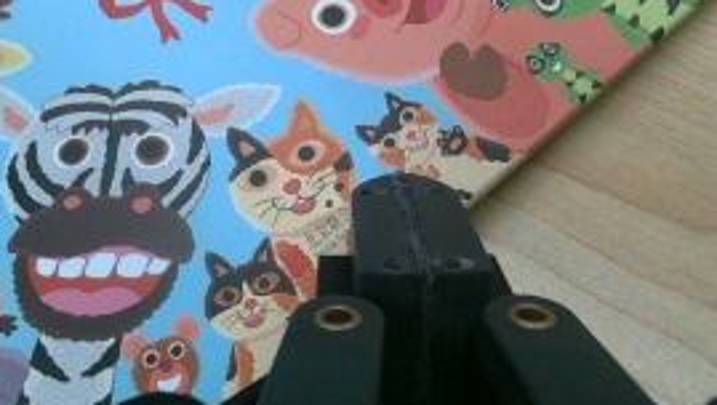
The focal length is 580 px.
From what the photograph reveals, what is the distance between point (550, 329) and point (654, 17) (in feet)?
0.347

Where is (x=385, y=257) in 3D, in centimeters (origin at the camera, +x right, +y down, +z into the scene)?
(0.3, 0.7, 7.5)

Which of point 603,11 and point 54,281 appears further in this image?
point 603,11

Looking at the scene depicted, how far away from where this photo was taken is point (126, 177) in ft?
0.362

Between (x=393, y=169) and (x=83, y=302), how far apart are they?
59 mm

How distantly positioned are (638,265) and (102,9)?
0.439 feet

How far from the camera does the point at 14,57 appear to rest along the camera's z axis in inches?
5.19

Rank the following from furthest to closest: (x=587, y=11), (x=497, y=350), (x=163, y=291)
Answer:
(x=587, y=11) → (x=163, y=291) → (x=497, y=350)

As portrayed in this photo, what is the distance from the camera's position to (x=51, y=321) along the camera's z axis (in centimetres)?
9.7

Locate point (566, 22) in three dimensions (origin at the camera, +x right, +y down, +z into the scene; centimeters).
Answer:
(4.5, -3.9, 12.4)

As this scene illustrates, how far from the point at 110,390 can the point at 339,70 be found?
0.243 feet

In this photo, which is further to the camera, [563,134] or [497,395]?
[563,134]

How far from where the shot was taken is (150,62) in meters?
0.127

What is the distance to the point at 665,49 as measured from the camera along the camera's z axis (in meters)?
0.139

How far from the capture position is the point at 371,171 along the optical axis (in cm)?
10.9

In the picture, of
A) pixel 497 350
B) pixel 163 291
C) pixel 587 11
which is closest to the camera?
pixel 497 350

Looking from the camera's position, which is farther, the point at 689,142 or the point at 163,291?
the point at 689,142

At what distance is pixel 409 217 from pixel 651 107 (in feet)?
0.264

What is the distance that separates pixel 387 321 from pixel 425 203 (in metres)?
0.022

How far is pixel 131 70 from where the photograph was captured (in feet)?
0.415

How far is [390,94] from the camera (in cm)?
11.8

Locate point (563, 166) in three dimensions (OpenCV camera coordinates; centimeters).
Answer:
(4.6, -0.8, 12.9)

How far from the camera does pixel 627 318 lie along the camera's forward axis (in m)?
0.112
